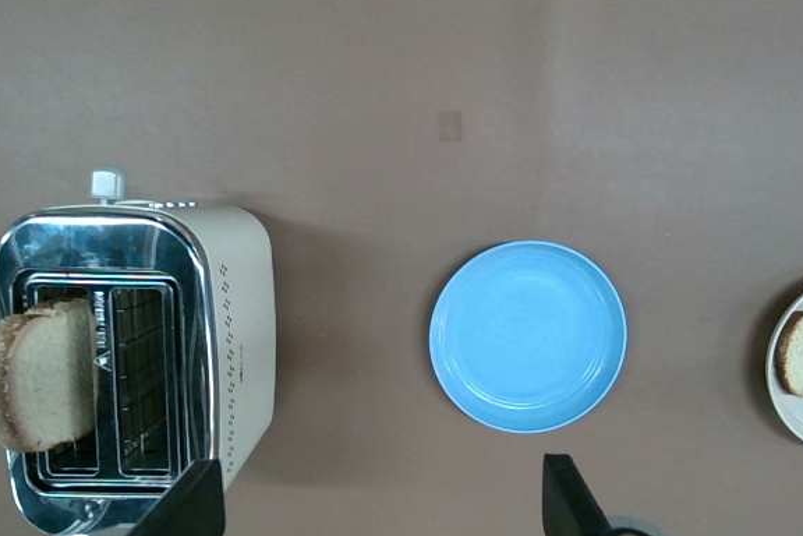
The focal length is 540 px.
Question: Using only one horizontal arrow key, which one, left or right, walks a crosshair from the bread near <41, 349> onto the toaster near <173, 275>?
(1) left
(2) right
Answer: (2)

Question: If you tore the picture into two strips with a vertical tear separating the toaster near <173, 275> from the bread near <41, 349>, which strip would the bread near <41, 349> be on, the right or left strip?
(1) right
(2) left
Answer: (2)

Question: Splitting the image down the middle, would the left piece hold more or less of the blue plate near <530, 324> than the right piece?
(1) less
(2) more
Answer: (1)

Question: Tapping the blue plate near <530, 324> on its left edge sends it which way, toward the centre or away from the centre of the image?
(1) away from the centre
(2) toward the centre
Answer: (1)

